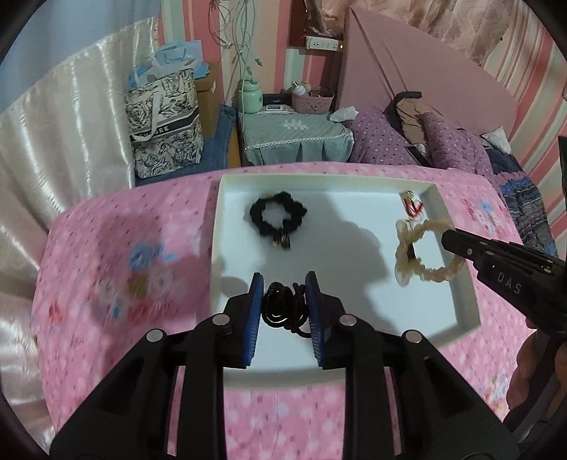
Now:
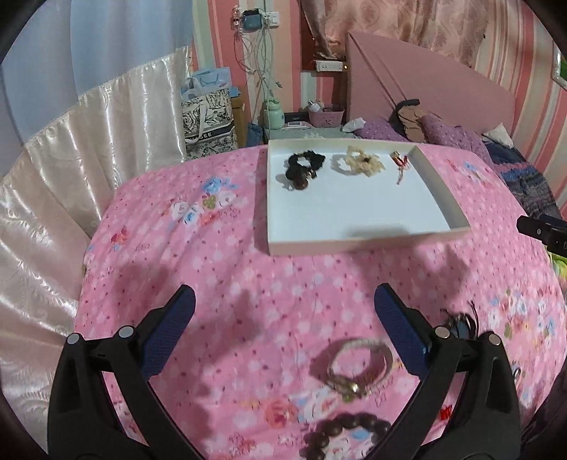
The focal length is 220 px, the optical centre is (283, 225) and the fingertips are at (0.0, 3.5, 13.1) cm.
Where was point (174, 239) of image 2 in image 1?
[106, 341]
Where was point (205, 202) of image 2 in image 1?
[132, 288]
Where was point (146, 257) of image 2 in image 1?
[85, 355]
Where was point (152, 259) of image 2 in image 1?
[91, 361]
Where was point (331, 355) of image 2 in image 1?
out of view
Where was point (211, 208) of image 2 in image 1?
[141, 298]
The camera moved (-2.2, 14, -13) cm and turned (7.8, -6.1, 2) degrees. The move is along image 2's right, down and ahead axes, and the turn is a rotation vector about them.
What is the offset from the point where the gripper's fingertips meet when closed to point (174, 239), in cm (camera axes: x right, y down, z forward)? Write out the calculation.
Same point in image 1: (106, 341)
Lens distortion: too large to triangulate
Depth ~ 29.2 cm
Right of the camera ~ -15.8 cm
Down from the camera ~ 2.0 cm
Offset = (right, down, depth) - fingertips = (-15.8, 2.0, 29.2) - (0.0, 3.5, 13.1) = (-15.8, -1.5, 16.1) cm
Between the fingers? no
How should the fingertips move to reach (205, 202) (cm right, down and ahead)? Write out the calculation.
Same point in image 1: (132, 288)
Lens distortion: too large to triangulate
Depth ~ 33.4 cm
Right of the camera ~ -12.5 cm
Down from the camera ~ -3.7 cm
Offset = (right, down, depth) - fingertips = (-12.5, -3.7, 33.4) - (0.0, 3.5, 13.1) = (-12.5, -7.2, 20.3) cm
Between the fingers? no
